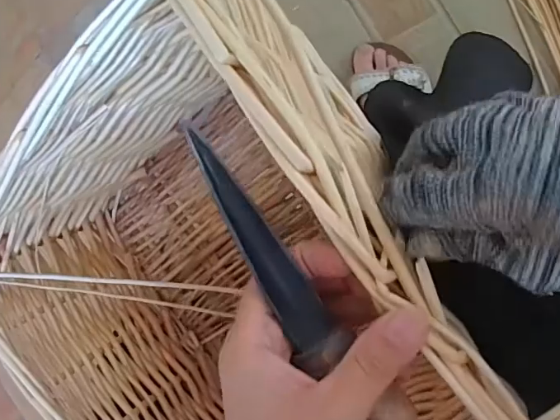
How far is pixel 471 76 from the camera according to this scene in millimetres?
391

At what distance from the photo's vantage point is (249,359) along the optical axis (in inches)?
7.35

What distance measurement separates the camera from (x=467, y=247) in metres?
0.180

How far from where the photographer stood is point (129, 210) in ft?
1.433

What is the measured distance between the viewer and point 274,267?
8.16 inches

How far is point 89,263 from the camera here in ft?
1.313

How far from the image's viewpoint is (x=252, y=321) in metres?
0.198

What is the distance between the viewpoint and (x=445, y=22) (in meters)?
0.653

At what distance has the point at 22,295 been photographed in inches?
13.00
